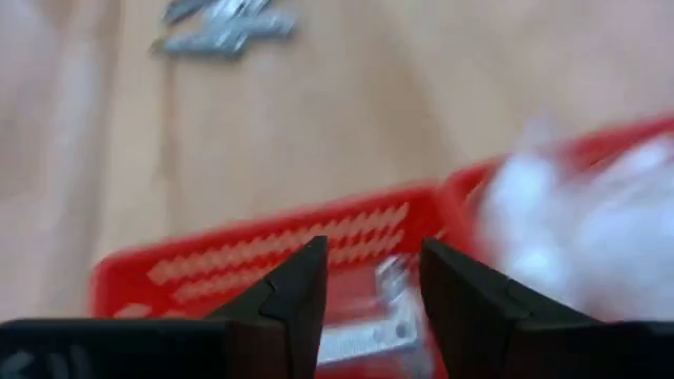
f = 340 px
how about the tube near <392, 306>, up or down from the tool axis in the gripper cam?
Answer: down
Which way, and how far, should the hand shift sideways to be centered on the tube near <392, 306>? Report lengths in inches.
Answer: 0.7 inches right
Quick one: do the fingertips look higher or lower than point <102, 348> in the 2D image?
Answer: higher
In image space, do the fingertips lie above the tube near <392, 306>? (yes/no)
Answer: yes
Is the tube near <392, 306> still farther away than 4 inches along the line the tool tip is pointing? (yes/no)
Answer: no
